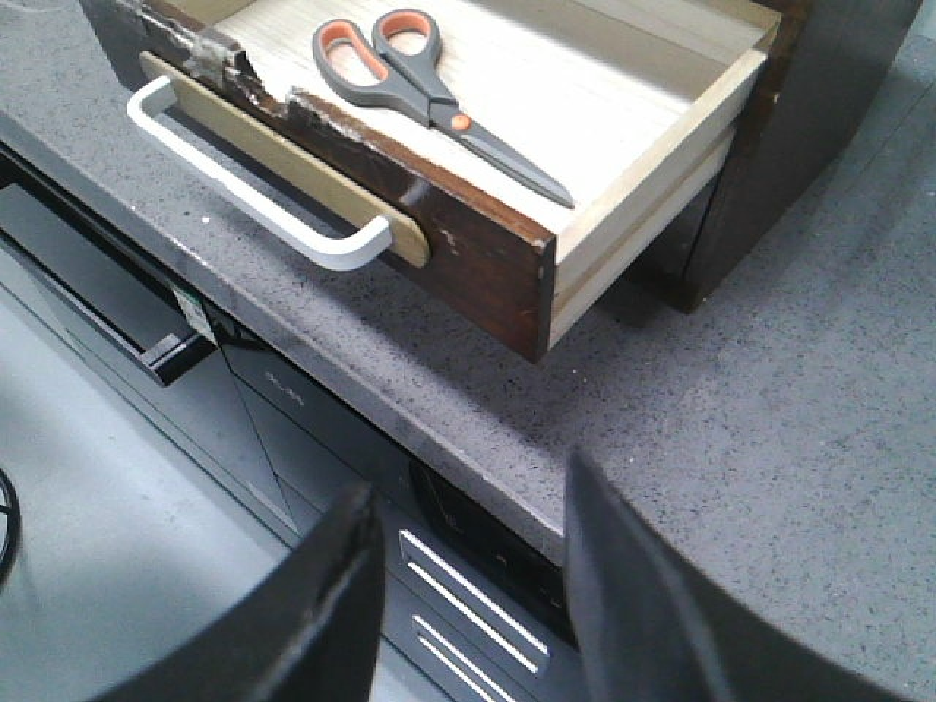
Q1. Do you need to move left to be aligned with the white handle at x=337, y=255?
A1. Yep

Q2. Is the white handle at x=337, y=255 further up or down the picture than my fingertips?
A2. Up

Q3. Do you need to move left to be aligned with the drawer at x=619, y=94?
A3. Nope

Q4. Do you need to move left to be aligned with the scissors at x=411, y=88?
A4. Yep

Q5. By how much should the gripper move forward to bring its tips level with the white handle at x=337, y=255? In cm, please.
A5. 19.5 centimetres

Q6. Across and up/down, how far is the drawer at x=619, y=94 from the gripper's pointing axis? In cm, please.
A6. Right 8.1 centimetres; up 5.5 centimetres

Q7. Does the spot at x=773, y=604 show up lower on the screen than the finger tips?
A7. Yep

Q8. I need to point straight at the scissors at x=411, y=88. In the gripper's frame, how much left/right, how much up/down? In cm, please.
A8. Left 3.4 centimetres; up 5.8 centimetres

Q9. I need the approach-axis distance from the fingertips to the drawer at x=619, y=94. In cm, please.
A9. 32.5 centimetres

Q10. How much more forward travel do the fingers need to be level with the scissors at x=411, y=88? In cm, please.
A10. 32.0 centimetres

